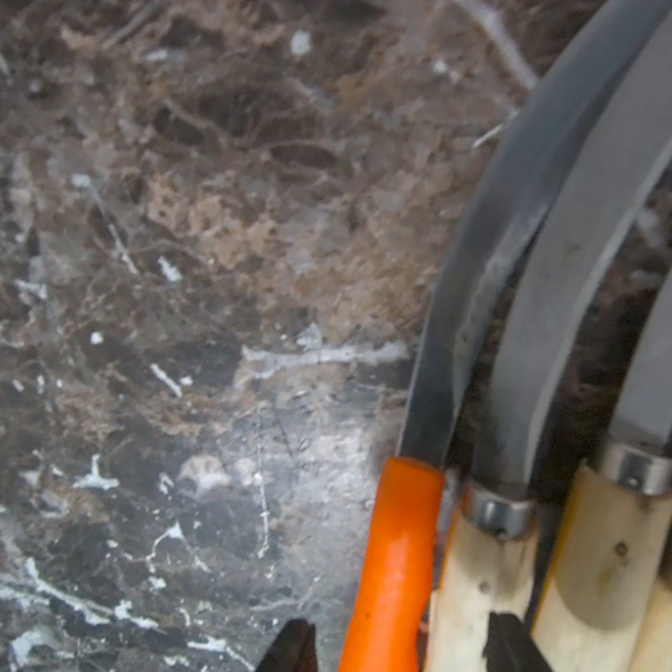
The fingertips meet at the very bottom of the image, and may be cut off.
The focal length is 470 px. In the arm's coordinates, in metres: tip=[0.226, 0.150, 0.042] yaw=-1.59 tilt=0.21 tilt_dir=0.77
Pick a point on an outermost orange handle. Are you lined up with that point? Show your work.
Outermost orange handle: pixel (378, 611)
Spot straight below the gripper: (419, 562)
Offset right in the picture ≈ -0.010 m
Offset up in the picture ≈ -0.014 m
Picture right, in the arm's axes = (cos(yaw), sin(yaw)) = (cos(-1.59), sin(-1.59)) = (-0.019, -1.000)
Picture up, in the arm's axes = (-sin(yaw), cos(yaw)) = (1.000, -0.019)
Move = offset right × picture right + offset up × picture up = -0.010 × (-0.019, -1.000) + (-0.014) × (1.000, -0.019) = (-0.014, 0.010) m
Goal = tip + move = (0.226, 0.150) + (-0.014, 0.010) = (0.212, 0.160) m
Distance to move = √((-0.014)² + 0.010²) = 0.017 m
Lined up (within 0.02 m)? 0.017 < 0.02, so yes
